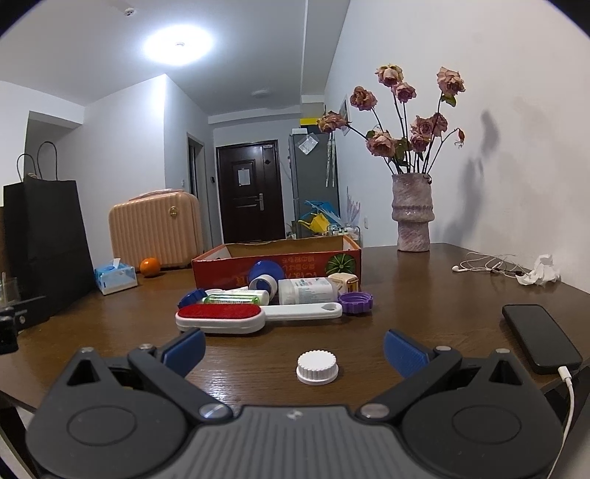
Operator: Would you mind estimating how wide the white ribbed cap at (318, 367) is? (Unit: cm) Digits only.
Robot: 4.0
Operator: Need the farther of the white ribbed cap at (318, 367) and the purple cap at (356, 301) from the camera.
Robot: purple cap
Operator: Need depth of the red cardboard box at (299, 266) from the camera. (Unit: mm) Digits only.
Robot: 506
